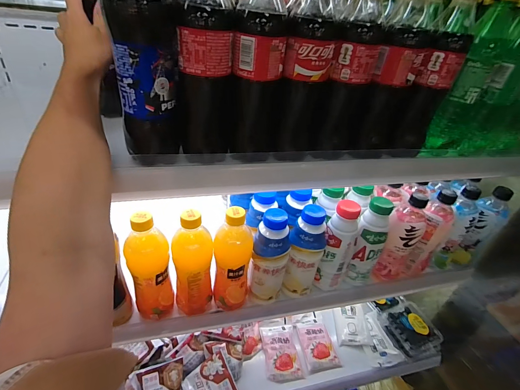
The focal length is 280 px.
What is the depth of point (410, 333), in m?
0.758
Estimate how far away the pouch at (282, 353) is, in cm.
72.5
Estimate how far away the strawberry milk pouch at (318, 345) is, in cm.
75.4
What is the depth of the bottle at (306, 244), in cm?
51.0
